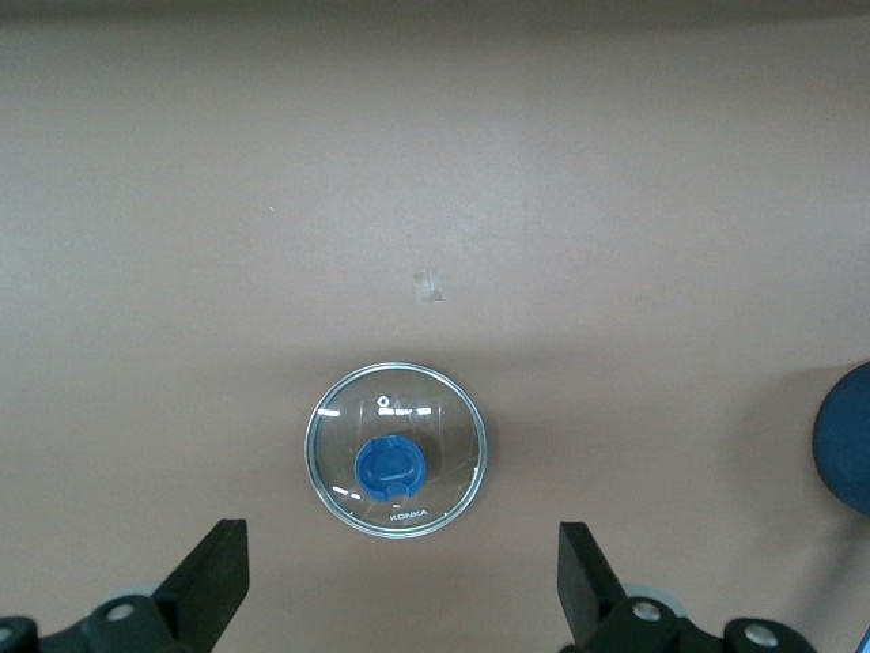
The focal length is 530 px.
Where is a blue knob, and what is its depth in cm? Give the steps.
Location: (390, 463)
Endpoints: (355, 474), (424, 460)
Size in the image = sqrt((424 - 355)^2 + (474 - 460)^2) = 70 px
Real size ≈ 6.1 cm
Distance from the camera = focal length * real size / size in the image = 530 * 6.1 / 70 = 46.2 cm
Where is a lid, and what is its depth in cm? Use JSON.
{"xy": [397, 436], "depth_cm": 45.2}
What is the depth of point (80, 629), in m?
0.10
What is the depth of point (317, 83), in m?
0.47
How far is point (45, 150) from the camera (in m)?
0.47
